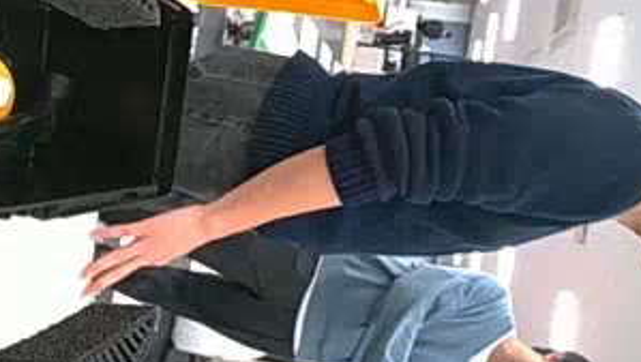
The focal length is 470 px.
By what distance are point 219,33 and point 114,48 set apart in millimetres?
2264

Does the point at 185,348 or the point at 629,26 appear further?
the point at 629,26

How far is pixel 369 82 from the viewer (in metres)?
0.703

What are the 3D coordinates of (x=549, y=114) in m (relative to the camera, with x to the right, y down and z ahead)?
(0.278, -0.081, 0.552)

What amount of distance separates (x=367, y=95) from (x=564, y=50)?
519.6cm

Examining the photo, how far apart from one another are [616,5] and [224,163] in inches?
176.42

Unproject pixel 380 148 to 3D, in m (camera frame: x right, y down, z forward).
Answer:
(0.075, -0.040, 0.575)

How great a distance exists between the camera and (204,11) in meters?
2.353

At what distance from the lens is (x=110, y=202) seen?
36.7 centimetres

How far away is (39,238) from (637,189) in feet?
2.221

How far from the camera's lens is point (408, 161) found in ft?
1.850

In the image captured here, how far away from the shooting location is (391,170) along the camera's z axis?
57.0 cm

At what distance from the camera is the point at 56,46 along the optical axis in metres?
0.443

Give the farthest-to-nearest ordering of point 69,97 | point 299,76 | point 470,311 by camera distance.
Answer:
point 470,311
point 299,76
point 69,97

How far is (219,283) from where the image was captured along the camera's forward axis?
1.310 meters

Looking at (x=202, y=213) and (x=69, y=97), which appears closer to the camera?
(x=69, y=97)

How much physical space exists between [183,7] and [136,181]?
161 mm

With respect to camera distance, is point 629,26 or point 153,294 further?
point 629,26

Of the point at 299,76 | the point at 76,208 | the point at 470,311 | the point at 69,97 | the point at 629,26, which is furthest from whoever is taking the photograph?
the point at 629,26

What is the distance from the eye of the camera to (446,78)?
24.66 inches

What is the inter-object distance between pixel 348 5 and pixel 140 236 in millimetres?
410

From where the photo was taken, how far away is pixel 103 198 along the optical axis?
1.171ft

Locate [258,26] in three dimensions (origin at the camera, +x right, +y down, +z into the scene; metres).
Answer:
(-0.351, -0.877, 2.616)
